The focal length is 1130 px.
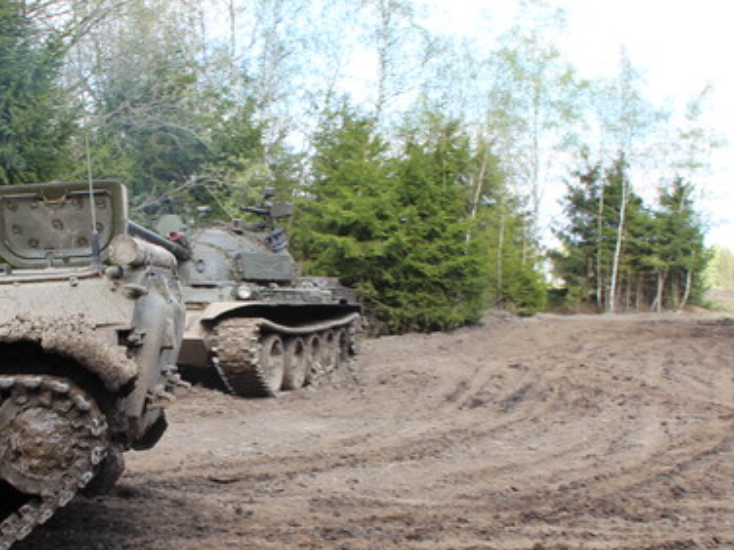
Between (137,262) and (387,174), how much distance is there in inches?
874

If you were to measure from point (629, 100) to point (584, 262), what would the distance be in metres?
6.23

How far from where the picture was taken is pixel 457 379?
18057 mm

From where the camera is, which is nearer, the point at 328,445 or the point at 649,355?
the point at 328,445

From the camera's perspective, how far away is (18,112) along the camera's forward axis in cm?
1575

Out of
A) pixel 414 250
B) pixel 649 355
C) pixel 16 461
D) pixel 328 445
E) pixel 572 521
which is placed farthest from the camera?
pixel 414 250

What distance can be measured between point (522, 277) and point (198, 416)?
82.0 ft

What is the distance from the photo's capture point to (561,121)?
43155mm

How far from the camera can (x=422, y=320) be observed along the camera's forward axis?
2813 centimetres

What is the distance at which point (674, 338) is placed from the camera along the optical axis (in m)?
27.1

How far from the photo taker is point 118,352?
5749 mm

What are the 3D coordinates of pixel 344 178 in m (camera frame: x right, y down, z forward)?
(-0.58, -2.32, 27.69)

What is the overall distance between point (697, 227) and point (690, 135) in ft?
11.5

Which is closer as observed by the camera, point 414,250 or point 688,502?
point 688,502

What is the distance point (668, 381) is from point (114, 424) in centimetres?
1271

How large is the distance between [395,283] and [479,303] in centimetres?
295

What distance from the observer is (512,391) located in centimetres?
1651

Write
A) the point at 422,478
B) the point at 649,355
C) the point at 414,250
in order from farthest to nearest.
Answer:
the point at 414,250 > the point at 649,355 > the point at 422,478

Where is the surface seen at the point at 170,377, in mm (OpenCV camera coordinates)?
(-1206, 629, 6831)

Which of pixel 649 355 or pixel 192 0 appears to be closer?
pixel 649 355

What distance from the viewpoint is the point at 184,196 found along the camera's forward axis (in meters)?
24.9

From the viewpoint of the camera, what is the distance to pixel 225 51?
102ft

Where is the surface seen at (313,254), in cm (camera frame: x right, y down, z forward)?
(-137, -51, 2864)
